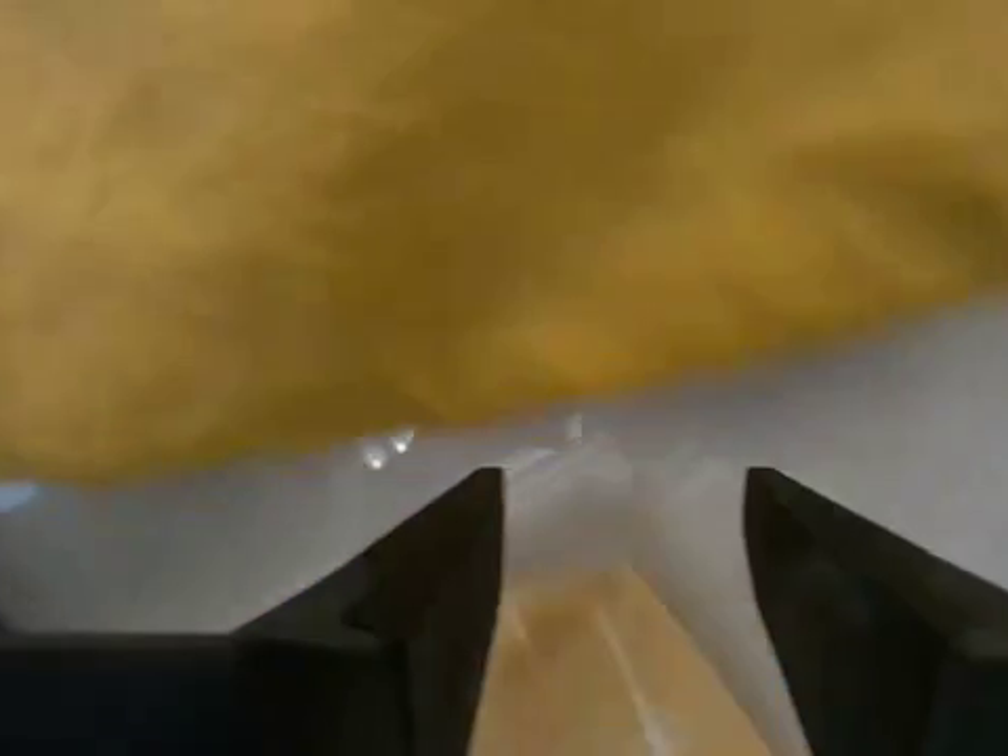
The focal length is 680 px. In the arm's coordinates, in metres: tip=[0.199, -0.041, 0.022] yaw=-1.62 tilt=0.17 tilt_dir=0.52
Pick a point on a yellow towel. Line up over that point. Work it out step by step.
Yellow towel: pixel (316, 221)
Spot straight below the gripper: (633, 423)
Offset right in the picture ≈ -0.072 m
Offset up in the picture ≈ 0.045 m
Picture right, in the arm's axes = (cos(yaw), sin(yaw)) = (cos(-1.62), sin(-1.62)) = (-0.049, -0.999)
Picture up, in the arm's axes = (-sin(yaw), cos(yaw)) = (0.999, -0.049)
Move = offset right × picture right + offset up × picture up = -0.072 × (-0.049, -0.999) + 0.045 × (0.999, -0.049) = (0.048, 0.070) m
New position = tip + move = (0.199, -0.041) + (0.048, 0.070) = (0.247, 0.029) m
Distance to move = √(0.048² + 0.070²) = 0.085 m
Lined up already (within 0.02 m)? 0.085 ≥ 0.02, so no
